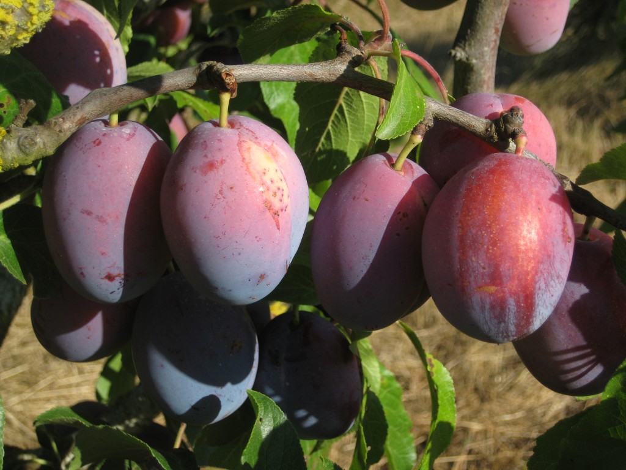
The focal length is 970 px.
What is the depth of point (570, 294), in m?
0.278
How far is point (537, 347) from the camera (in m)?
0.288
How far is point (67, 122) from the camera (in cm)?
25.4
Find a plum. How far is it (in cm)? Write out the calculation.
Location: (234, 208)
Endpoints: (234, 115), (234, 304)
Span in pixels = 304 - 115 = 189 px
Actual span ≈ 4.8 cm
Distance from the camera = focal length × actual span / span in pixels = 970 × 4.8 / 189 = 24.6 cm
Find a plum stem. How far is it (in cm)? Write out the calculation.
Location: (409, 147)
Endpoints: (395, 170), (419, 126)
Span in pixels = √((419 - 395)² + (170 - 126)²) = 50 px
Actual span ≈ 1.4 cm
Distance from the camera = focal length × actual span / span in pixels = 970 × 1.4 / 50 = 27.2 cm
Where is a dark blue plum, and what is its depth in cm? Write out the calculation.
Location: (193, 352)
Endpoints: (157, 283), (226, 416)
Span in pixels = √((226 - 157)² + (416 - 283)²) = 150 px
Actual span ≈ 4.7 cm
Distance from the camera = focal length × actual span / span in pixels = 970 × 4.7 / 150 = 30.4 cm
